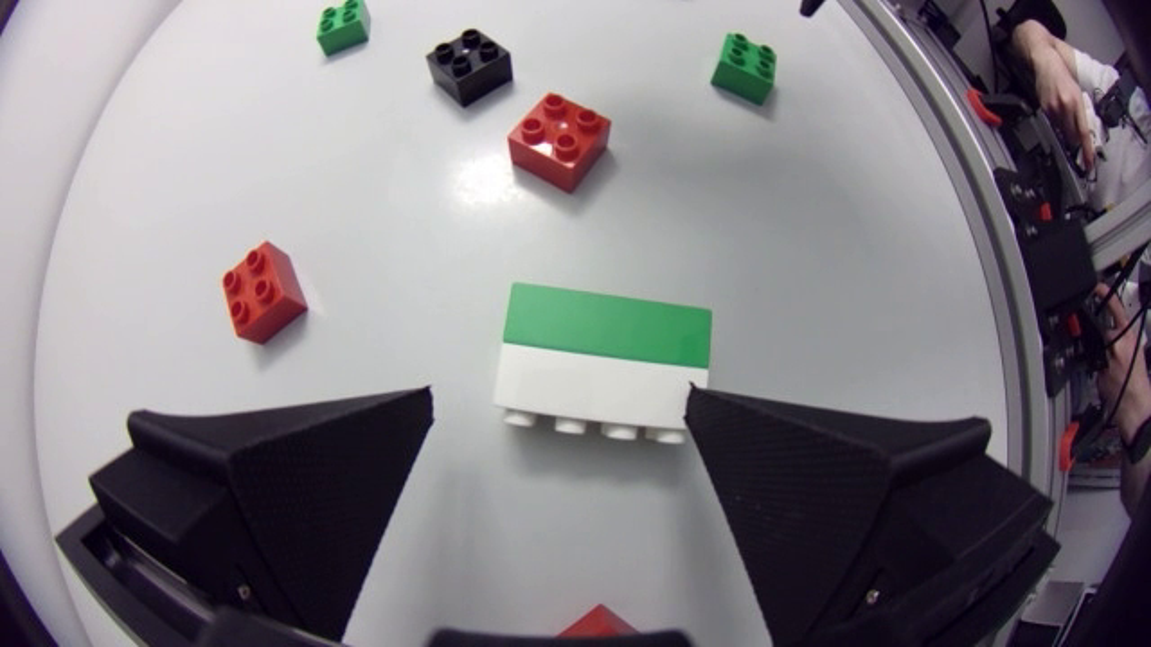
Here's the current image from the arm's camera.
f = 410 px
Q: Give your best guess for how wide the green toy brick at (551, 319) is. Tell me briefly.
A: roughly 18 millimeters
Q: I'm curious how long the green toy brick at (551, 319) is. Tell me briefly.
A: It measures roughly 62 millimeters.
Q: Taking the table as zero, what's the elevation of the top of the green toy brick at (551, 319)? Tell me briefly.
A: Its top is 32 millimeters up.
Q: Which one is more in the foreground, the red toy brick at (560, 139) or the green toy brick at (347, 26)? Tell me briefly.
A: That would be the red toy brick.
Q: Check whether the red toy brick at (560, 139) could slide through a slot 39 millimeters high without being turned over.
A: Yes
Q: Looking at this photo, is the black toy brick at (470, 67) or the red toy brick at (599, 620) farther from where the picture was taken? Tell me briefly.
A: It's the black toy brick.
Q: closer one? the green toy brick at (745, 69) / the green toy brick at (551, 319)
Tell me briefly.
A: The green toy brick at (551, 319) is nearer the lens.
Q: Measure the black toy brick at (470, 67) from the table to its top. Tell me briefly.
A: I'd say 23 millimeters.
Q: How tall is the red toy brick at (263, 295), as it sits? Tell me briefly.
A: It's 22 millimeters tall.
